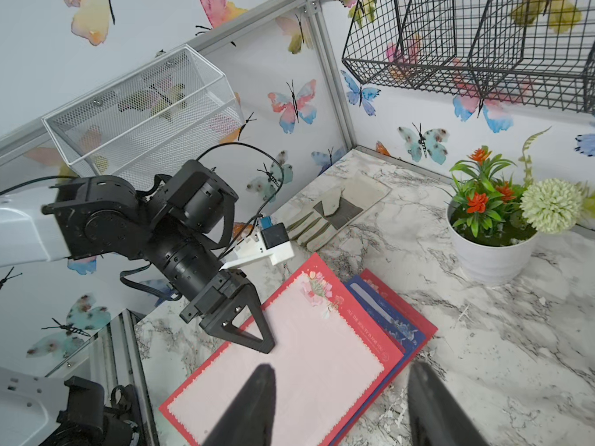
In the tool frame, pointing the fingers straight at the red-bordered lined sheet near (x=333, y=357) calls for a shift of 0.3 cm to the left and 20.5 cm down.
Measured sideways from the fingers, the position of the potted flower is 22.1 cm to the right.
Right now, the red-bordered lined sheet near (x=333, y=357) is 26.9 cm from the gripper tips.
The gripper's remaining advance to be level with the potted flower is 29.6 cm.
